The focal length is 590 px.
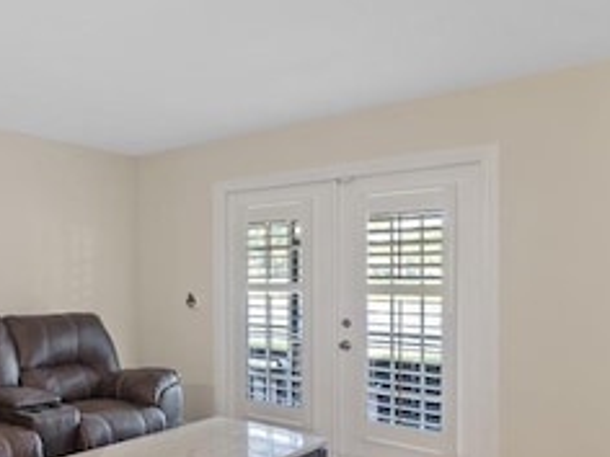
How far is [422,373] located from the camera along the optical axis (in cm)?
391

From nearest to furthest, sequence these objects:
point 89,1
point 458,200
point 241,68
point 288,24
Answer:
point 89,1 → point 288,24 → point 241,68 → point 458,200

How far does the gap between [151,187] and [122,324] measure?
4.08 ft

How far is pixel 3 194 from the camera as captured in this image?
12.7 feet

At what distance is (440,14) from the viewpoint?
9.01 feet

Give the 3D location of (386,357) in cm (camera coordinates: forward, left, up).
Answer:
(403, -45, -85)

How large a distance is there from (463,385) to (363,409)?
0.65 metres

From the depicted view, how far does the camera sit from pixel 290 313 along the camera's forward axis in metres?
4.41

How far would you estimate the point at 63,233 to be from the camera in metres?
4.37

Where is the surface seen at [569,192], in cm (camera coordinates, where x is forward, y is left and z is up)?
(361, -125, 16)

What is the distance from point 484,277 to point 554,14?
144cm

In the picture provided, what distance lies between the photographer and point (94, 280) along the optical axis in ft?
15.2

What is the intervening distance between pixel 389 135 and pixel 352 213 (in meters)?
0.53

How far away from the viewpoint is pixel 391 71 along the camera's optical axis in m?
3.44

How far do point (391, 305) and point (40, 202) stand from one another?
262cm

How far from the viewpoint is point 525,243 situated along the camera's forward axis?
368 centimetres

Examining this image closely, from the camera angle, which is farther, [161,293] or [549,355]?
[161,293]

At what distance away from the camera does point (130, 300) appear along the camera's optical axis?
5008mm

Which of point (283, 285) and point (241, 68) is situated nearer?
point (241, 68)

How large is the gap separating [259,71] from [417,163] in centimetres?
122

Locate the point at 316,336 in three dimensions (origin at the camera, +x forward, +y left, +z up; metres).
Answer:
(4.26, -0.02, -0.77)

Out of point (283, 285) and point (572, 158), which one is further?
point (283, 285)

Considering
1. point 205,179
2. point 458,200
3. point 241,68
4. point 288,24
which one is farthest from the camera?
point 205,179
